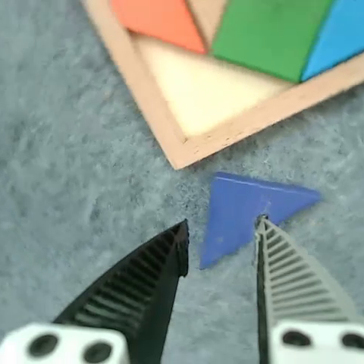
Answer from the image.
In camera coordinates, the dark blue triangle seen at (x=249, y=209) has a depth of 6.0 inches.
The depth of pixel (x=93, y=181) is 6.6 inches.
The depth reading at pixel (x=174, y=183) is 6.3 inches.
